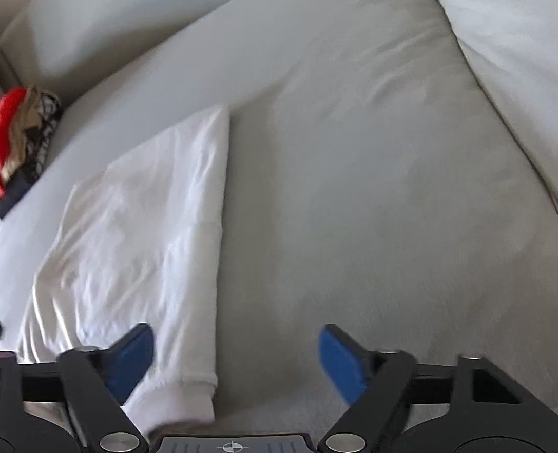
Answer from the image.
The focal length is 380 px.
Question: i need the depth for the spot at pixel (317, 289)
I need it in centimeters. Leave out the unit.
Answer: 18.6

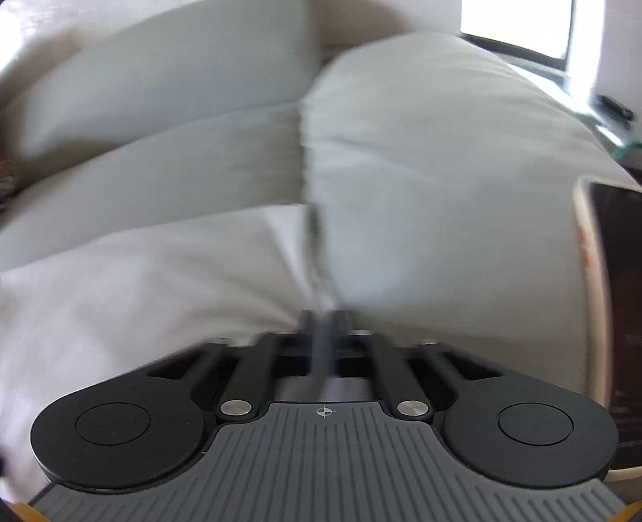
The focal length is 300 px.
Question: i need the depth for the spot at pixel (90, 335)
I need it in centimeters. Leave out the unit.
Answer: 13.3

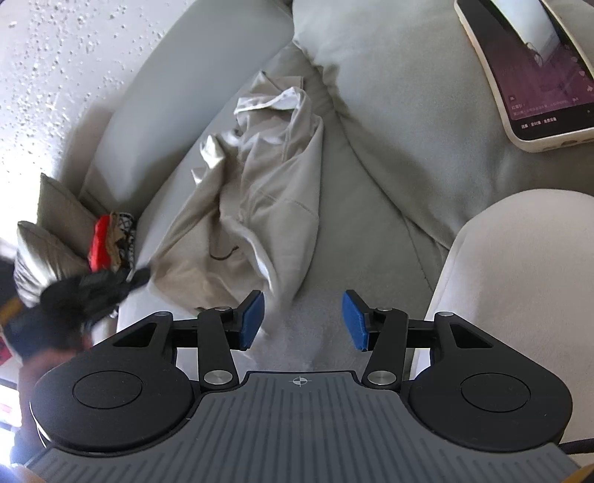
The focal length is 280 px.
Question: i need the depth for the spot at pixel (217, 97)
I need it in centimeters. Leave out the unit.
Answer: 52.9

